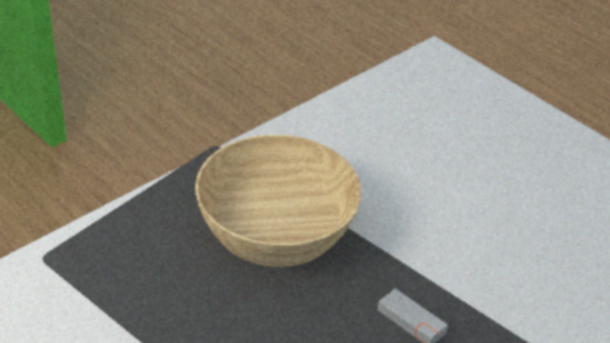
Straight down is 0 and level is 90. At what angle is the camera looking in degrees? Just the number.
49
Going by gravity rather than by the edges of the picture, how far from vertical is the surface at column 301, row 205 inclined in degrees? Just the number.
90
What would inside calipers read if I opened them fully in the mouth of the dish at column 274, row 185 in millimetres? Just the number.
144
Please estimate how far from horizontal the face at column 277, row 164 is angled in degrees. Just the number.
65
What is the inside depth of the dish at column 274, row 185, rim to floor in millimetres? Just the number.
38
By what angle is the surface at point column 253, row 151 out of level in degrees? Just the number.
73
